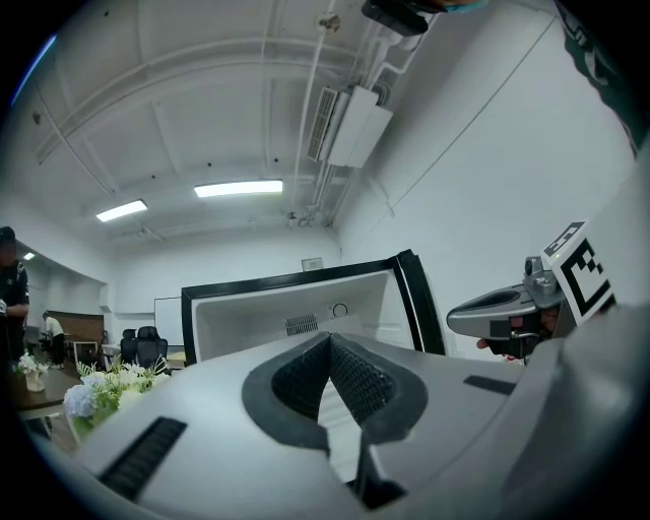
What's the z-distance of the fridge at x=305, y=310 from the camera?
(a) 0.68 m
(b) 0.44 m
(b) 0.44 m
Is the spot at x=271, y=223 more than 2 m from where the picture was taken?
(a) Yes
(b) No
(a) Yes
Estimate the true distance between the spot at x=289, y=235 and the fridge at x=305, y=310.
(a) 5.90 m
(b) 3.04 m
(b) 3.04 m
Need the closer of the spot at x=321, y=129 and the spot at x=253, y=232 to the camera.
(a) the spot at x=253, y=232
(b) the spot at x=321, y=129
(b) the spot at x=321, y=129
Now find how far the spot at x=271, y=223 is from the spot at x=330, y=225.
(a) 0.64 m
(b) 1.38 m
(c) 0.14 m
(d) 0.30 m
(b) 1.38 m
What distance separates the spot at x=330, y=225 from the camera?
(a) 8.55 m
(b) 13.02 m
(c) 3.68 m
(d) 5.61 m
(c) 3.68 m
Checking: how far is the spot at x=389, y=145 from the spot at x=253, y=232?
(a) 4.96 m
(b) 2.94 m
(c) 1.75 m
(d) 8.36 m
(b) 2.94 m
